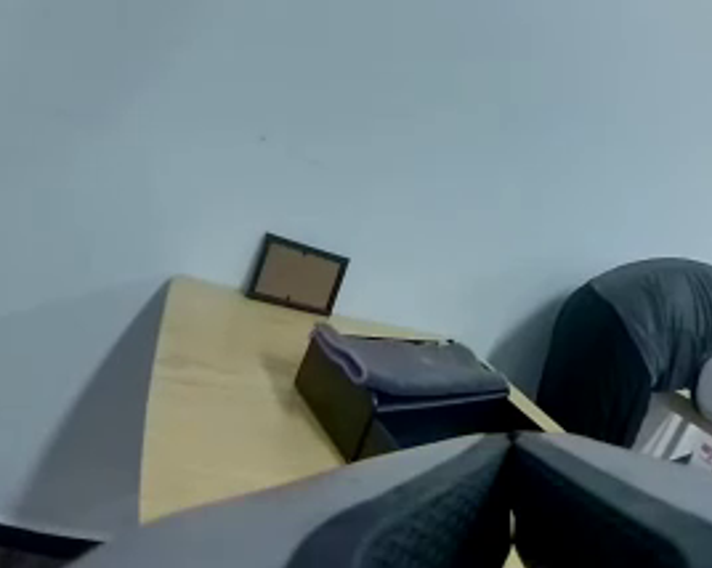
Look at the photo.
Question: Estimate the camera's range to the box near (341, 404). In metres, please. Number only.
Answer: 0.421

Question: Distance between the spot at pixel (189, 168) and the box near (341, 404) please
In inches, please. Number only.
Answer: 16.5

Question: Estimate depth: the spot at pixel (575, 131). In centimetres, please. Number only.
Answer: 77.6

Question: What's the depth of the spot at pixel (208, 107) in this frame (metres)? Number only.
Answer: 0.582

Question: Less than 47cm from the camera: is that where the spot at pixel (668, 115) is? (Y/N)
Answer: N

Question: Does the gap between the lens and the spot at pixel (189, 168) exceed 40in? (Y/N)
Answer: N

